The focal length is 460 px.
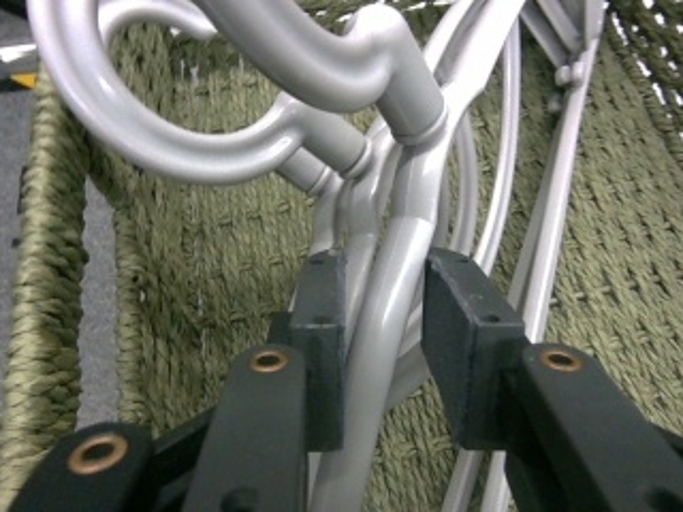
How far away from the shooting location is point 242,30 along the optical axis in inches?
2.54

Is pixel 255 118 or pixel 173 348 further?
pixel 255 118

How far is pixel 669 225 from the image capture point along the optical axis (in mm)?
214

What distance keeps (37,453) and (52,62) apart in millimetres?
64

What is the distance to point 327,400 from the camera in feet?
0.25

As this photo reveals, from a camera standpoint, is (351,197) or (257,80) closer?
(351,197)

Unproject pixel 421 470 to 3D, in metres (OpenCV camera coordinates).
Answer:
(0.031, 0.082, 0.177)

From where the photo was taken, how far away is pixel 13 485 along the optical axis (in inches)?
2.59

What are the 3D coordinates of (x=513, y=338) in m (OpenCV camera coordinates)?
(0.028, 0.013, 0.074)

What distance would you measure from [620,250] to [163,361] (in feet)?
0.65

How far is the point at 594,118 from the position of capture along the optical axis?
0.24 metres

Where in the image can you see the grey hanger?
(398, 265)

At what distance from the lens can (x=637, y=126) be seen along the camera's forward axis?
9.28 inches

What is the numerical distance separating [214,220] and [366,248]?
5.09 inches

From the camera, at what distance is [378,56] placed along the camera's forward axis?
79 millimetres

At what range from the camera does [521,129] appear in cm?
23.5

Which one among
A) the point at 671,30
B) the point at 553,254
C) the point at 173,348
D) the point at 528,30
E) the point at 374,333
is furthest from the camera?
the point at 528,30

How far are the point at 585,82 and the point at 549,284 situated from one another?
10.9 cm
